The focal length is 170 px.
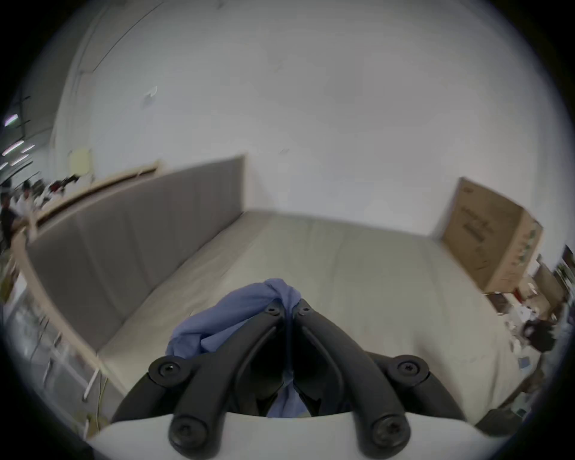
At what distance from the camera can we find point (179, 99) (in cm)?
90.3

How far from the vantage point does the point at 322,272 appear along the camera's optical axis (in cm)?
64.7

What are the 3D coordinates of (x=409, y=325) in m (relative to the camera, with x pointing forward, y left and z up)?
(0.400, -0.391, -0.305)

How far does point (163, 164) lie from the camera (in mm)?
1180

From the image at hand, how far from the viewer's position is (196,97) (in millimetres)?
888

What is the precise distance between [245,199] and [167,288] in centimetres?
81.3

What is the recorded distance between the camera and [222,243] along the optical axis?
0.794 meters

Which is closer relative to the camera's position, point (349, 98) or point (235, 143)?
point (349, 98)

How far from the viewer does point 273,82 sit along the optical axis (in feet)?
2.592

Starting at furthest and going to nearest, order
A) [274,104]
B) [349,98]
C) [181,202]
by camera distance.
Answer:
1. [274,104]
2. [349,98]
3. [181,202]

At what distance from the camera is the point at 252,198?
1167mm

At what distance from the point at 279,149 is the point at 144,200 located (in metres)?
0.825

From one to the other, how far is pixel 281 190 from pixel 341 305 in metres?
0.819

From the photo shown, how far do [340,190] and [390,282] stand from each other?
64.0 cm

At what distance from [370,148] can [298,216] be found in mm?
645

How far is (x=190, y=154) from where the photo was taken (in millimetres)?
1104

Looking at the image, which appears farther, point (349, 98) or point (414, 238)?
point (414, 238)

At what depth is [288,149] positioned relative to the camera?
0.975 meters

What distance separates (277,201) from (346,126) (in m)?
0.660

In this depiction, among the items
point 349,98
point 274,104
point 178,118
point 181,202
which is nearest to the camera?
point 181,202

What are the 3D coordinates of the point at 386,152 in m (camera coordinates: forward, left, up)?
(0.850, -0.598, 0.475)

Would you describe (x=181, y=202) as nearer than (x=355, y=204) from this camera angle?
Yes

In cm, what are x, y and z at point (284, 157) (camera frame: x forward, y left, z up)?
(100.2, 1.7, 45.9)
